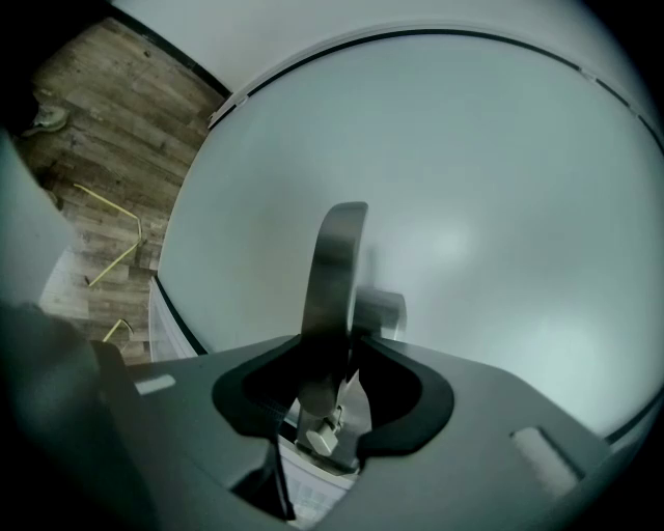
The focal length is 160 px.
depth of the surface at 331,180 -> 5.9 inches, roughly.
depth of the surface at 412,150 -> 5.3 inches, roughly.
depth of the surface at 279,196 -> 6.4 inches, roughly.
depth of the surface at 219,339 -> 7.3 inches, roughly.
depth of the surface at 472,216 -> 4.9 inches, roughly.
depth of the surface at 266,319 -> 6.6 inches, roughly.
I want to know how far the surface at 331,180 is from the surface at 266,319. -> The distance is about 6.7 inches.
